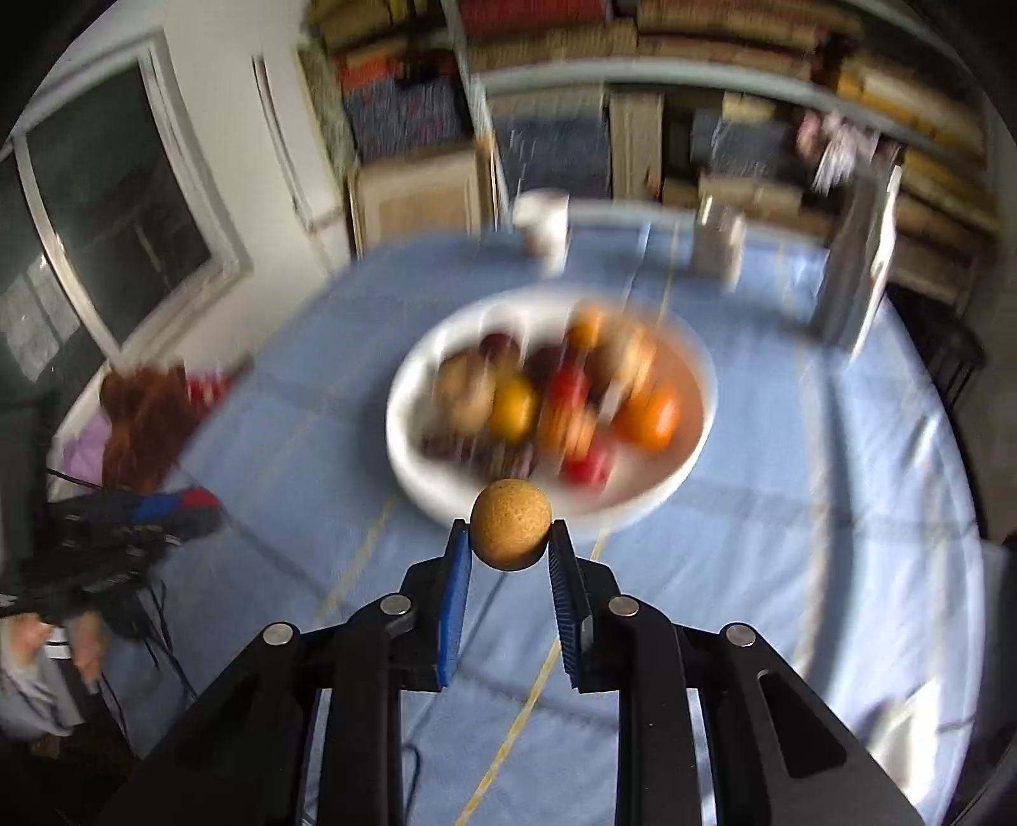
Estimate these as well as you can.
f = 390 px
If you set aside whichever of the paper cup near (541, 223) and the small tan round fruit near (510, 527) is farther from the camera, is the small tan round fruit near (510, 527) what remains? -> yes
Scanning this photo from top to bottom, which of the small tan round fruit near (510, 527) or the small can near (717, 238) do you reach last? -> the small tan round fruit
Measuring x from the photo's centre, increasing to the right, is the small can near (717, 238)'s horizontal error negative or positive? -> positive
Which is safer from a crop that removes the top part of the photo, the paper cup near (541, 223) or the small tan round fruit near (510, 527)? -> the small tan round fruit
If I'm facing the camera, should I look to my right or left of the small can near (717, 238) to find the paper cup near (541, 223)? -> right
